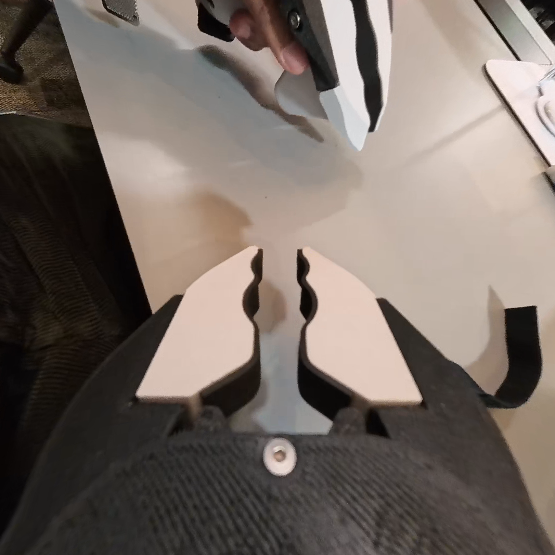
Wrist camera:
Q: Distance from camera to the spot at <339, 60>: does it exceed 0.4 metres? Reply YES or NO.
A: NO
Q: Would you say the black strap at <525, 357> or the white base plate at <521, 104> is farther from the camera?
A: white base plate
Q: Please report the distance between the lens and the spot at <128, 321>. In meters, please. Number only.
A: 0.187
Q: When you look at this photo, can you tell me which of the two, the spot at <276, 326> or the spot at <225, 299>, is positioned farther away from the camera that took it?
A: spot at <276, 326>
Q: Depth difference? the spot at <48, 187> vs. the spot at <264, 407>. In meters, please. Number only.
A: 0.054
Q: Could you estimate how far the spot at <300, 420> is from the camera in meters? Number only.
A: 0.152
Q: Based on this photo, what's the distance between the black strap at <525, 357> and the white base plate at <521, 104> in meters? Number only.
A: 0.352
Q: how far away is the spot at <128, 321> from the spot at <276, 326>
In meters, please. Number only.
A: 0.102
